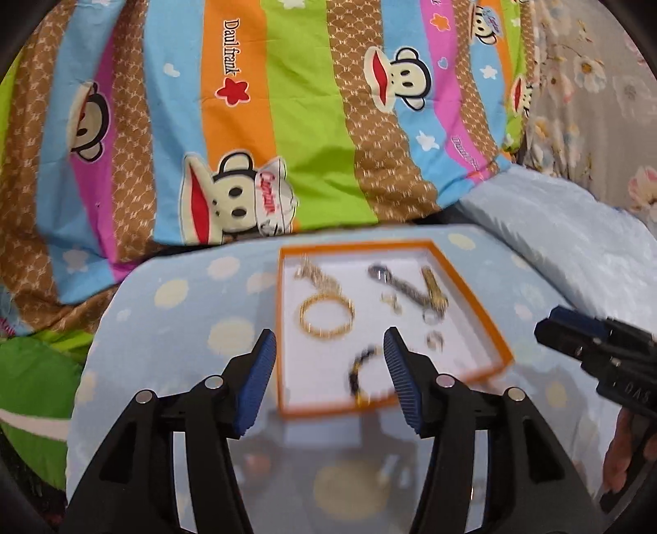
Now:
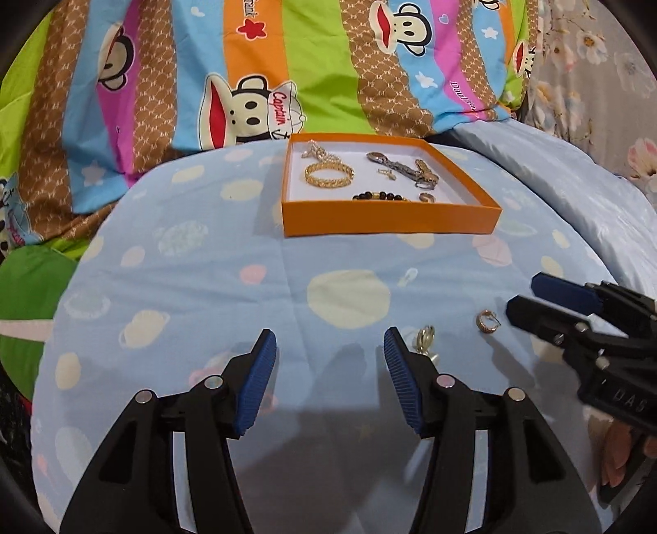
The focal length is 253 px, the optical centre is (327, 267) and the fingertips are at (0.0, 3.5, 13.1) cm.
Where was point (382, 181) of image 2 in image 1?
[386, 316]
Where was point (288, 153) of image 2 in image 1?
[280, 275]
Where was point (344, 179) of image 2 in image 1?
[344, 325]
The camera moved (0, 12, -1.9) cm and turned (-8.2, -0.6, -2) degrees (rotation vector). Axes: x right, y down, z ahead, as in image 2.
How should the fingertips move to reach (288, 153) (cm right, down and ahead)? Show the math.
Match in image 1: (280, 275)
Lens distortion: too large to triangulate
Depth by eye ≈ 28.4 cm
Right of the camera ≈ -4.8 cm
Down from the camera ≈ -13.9 cm
Offset = (right, down, depth) - fingertips = (-4.8, -13.9, 28.4) - (0.0, 3.5, 13.1) = (-4.8, -17.4, 15.3) cm
Between the fingers? no
